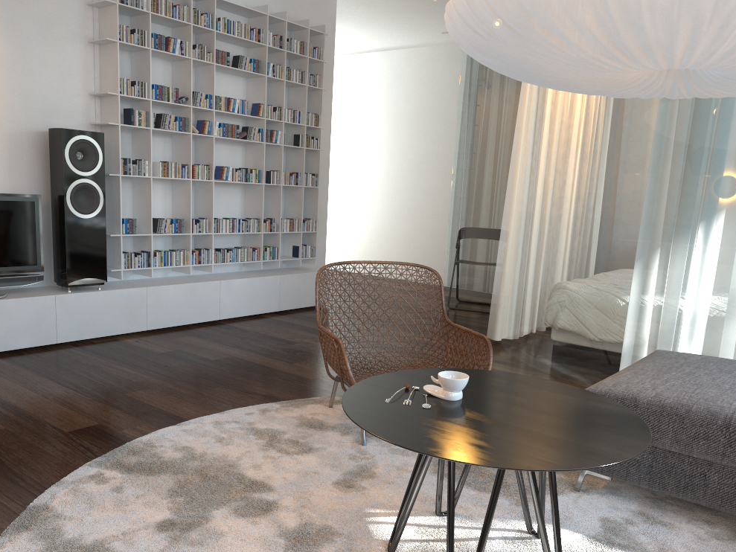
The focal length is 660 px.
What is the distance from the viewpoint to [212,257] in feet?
16.8

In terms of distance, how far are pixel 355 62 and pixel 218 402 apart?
629cm

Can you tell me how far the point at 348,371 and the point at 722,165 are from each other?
1982 millimetres

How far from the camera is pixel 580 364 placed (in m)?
3.54

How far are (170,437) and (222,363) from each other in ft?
4.01

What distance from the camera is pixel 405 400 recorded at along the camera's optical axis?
1850mm

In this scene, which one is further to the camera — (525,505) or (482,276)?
(482,276)

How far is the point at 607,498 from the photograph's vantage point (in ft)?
7.70

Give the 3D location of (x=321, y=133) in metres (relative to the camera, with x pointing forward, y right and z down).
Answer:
(6.26, -0.43, -1.33)

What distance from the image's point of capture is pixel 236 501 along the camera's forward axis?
217 centimetres

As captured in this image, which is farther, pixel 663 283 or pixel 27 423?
pixel 663 283

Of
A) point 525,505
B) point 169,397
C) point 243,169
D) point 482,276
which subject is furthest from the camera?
point 243,169

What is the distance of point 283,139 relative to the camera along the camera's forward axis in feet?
18.3

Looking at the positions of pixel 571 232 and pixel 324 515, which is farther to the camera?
pixel 571 232

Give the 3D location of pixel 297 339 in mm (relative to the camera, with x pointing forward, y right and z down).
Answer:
(4654, -502, 453)

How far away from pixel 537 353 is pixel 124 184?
10.1 ft

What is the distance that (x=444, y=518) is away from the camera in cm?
212

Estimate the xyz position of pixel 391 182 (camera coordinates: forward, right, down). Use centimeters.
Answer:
(828, 30, -115)

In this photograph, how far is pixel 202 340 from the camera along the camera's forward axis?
447cm

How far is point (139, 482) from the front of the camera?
226cm

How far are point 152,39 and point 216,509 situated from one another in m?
3.52

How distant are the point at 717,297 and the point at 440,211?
490 centimetres

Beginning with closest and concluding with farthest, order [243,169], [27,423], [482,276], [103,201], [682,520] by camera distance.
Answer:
[682,520], [27,423], [482,276], [103,201], [243,169]
